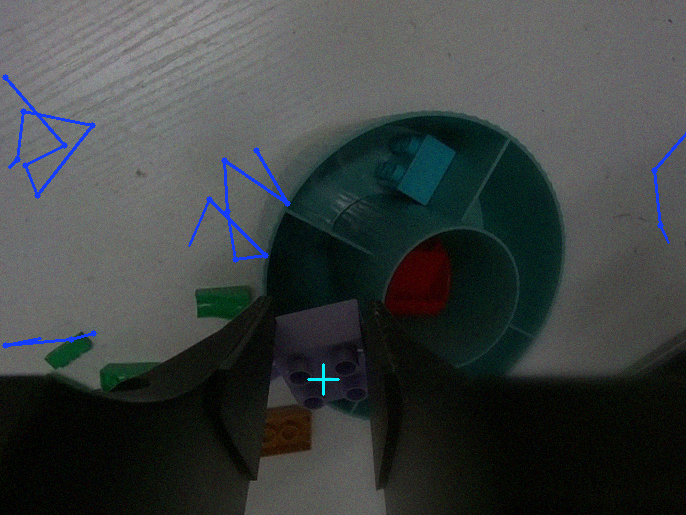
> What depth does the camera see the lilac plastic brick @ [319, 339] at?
~14.2 centimeters
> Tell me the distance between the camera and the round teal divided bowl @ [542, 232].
~21.5 centimeters
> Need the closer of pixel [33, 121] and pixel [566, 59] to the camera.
Pixel [33, 121]
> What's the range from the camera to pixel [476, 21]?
~25.9 centimeters
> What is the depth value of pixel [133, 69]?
~22.4 centimeters
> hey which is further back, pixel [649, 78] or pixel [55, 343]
Pixel [649, 78]
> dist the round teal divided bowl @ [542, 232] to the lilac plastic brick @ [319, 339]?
~13.9 centimeters
